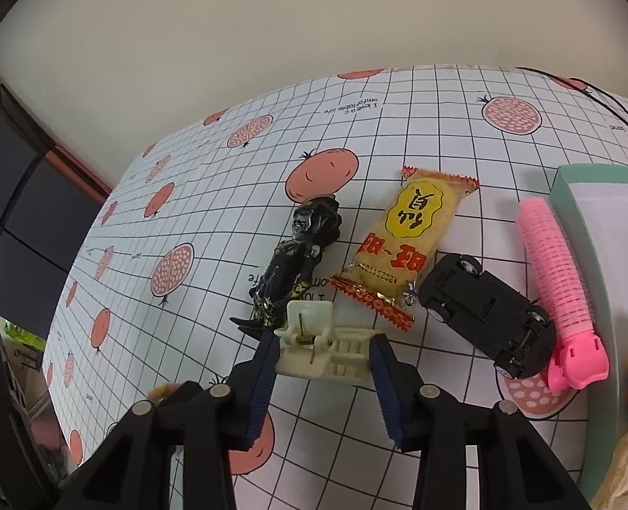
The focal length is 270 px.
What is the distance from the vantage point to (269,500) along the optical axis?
4.46 inches

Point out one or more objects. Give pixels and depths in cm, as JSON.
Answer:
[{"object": "cream clip", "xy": [321, 346], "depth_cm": 11.0}]

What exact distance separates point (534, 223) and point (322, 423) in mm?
161

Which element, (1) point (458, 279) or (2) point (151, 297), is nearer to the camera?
(1) point (458, 279)

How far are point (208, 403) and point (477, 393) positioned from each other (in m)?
0.122

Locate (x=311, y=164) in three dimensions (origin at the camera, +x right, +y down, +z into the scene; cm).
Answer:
(-0.3, -8.4, 24.4)

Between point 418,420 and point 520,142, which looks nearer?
point 418,420

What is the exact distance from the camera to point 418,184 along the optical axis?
150mm

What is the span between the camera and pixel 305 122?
291 millimetres

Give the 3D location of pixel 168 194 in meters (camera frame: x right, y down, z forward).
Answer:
(-0.219, -0.094, 0.362)

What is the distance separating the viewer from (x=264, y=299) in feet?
0.506

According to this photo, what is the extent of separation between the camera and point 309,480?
0.114m

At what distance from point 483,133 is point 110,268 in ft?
1.725

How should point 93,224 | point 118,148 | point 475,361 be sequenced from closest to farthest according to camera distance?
point 475,361
point 93,224
point 118,148

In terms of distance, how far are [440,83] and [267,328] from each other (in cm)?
30.5

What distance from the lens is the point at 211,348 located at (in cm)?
18.8

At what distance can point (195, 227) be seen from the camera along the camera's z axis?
0.277 metres

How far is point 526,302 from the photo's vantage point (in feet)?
0.314
